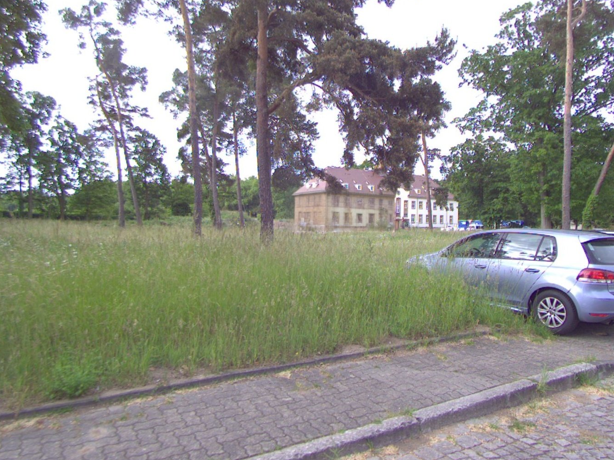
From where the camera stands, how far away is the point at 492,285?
6.70 m

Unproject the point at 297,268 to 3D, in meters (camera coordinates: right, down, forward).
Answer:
(-0.12, 0.46, 5.71)

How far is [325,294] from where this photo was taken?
18.3ft

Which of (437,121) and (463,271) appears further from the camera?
(437,121)

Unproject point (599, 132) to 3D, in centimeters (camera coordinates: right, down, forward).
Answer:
(3569, -1151, 5493)

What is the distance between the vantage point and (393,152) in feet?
38.6

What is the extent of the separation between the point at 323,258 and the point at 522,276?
311 cm

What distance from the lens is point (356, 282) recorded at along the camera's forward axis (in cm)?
587

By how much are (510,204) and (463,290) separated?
256 feet

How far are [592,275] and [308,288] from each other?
3.89 meters

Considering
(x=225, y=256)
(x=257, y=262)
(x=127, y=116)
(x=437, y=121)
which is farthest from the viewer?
(x=127, y=116)

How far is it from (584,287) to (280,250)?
165 inches

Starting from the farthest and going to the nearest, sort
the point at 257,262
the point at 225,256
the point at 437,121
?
1. the point at 437,121
2. the point at 257,262
3. the point at 225,256

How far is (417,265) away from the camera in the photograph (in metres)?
6.84

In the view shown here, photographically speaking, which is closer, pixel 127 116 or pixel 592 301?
pixel 592 301

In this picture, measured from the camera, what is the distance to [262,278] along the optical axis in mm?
5511

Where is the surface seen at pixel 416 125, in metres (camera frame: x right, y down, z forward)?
(2.36, -2.17, 9.68)

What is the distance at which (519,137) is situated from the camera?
50182 millimetres

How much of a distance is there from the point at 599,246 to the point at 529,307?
1878mm

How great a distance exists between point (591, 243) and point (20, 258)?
7765mm

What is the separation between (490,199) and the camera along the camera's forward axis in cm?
7743

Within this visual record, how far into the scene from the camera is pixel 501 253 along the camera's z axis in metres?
7.30

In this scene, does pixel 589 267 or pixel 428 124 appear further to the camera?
pixel 428 124
